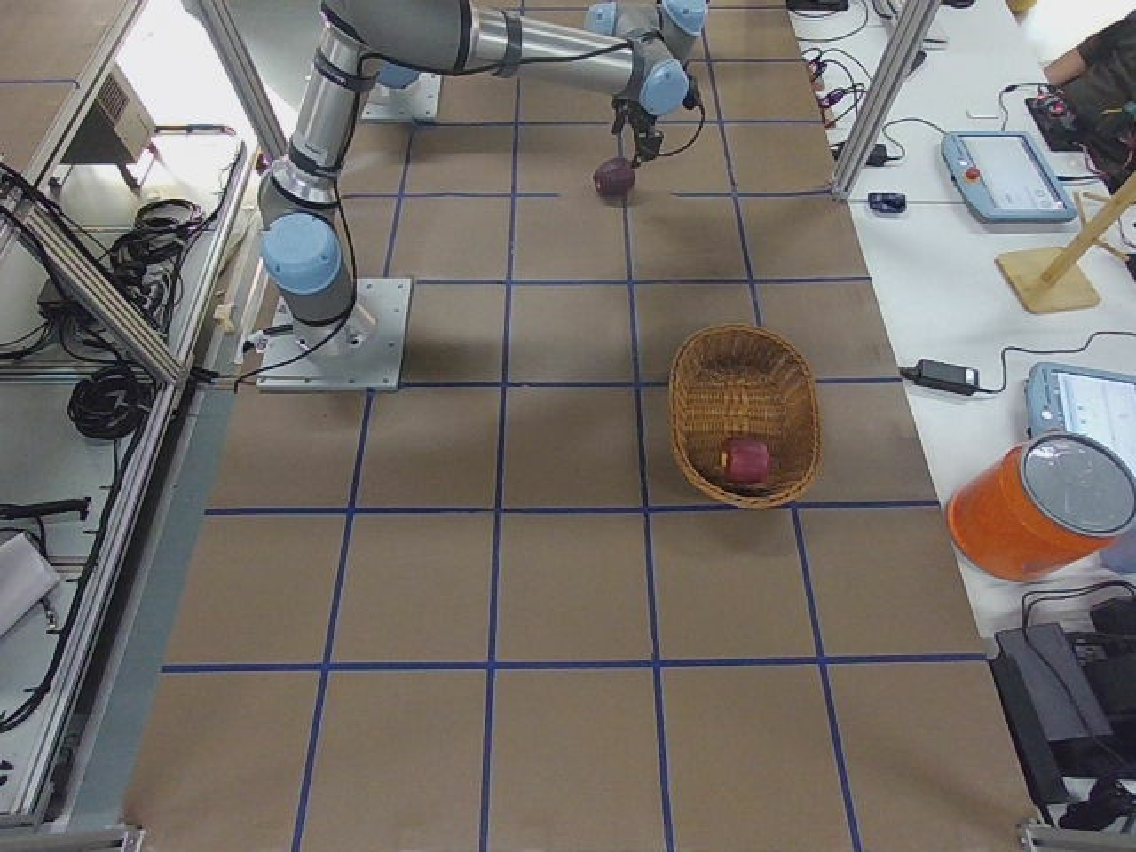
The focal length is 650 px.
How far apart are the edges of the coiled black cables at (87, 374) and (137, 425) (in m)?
0.236
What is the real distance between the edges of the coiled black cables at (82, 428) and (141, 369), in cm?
22.2
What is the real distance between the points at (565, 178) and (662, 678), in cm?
104.6
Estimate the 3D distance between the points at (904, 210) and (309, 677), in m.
1.523
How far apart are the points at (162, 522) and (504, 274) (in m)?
1.351
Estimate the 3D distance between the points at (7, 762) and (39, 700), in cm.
12.9
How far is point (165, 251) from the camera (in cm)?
219.2
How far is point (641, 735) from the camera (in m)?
0.897
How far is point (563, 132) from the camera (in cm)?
151.7
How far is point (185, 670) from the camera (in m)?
0.943
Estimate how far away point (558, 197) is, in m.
1.412
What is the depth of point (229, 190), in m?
2.345
